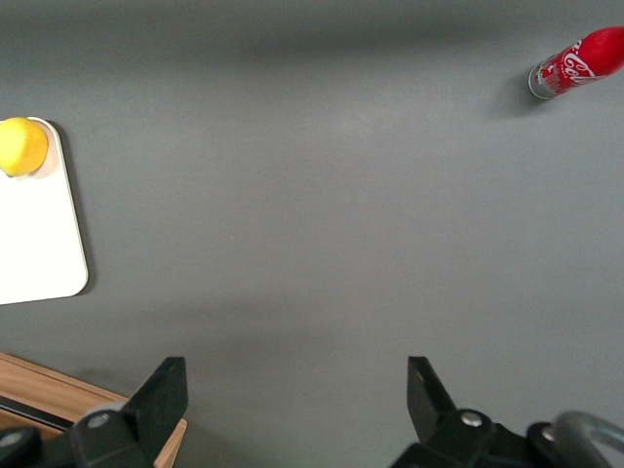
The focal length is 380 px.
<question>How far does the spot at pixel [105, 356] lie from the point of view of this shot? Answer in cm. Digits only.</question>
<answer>58.2</answer>
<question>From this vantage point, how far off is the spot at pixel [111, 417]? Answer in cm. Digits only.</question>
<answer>9.8</answer>
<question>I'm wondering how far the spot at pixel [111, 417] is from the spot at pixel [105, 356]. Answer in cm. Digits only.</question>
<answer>57.4</answer>
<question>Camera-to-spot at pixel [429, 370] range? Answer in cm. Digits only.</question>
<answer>12.2</answer>
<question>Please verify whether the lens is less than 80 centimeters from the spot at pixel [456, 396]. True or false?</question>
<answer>True.</answer>
